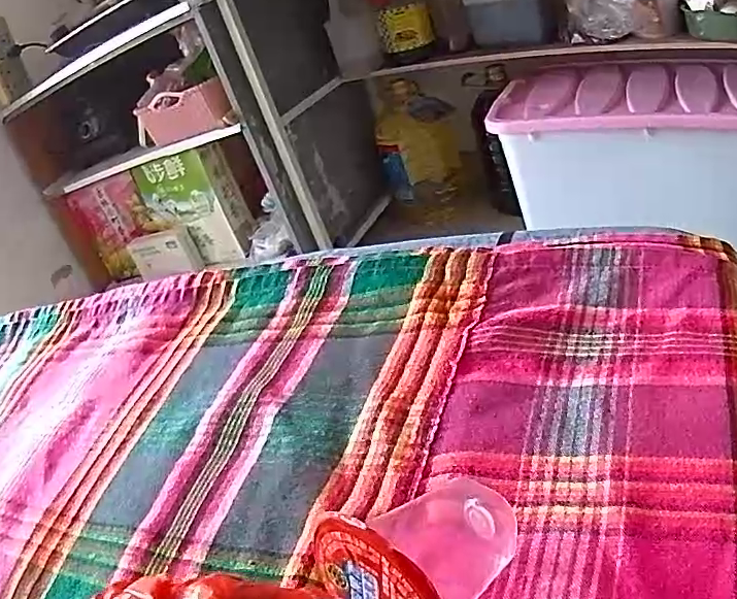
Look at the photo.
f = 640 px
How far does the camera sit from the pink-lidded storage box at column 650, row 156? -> 931 mm
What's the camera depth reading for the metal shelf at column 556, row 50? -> 1115 mm
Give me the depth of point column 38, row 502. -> 262 mm
